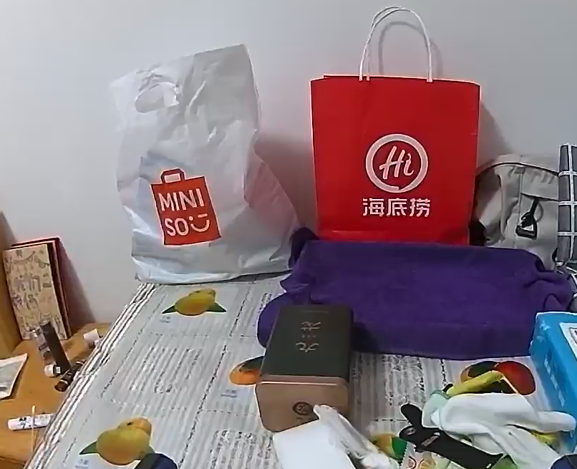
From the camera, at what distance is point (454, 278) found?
582mm

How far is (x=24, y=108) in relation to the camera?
74.7cm

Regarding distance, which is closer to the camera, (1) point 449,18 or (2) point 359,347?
(2) point 359,347

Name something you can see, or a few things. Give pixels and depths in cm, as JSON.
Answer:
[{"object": "grey bag", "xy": [522, 202], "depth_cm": 58.7}, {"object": "dark box", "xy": [304, 364], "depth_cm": 36.2}, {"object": "white plastic bag", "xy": [192, 170], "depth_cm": 53.5}, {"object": "folded purple towel", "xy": [421, 293], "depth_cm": 55.7}, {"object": "red paper bag", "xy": [394, 157], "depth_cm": 58.3}, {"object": "white glove", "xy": [498, 418], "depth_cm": 27.9}]

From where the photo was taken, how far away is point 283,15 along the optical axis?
0.642m

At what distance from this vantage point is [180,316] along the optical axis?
0.560 metres

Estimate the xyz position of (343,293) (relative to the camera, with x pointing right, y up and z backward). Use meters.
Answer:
(0.071, -0.077, -0.565)

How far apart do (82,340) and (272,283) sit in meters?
0.488

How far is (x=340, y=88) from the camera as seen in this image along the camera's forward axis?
1.843 ft

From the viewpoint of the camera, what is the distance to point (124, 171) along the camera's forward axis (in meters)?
0.586

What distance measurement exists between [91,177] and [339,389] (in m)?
0.661

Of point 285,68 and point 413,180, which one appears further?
point 285,68

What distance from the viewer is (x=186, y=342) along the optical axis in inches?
20.05

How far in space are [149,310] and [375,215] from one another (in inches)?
13.49

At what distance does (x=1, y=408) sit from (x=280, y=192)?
2.092ft

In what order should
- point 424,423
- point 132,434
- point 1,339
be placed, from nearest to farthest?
point 424,423
point 132,434
point 1,339

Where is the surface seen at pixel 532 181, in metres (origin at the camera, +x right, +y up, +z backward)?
(0.347, 0.092, -0.569)

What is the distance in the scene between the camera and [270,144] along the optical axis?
28.54 inches
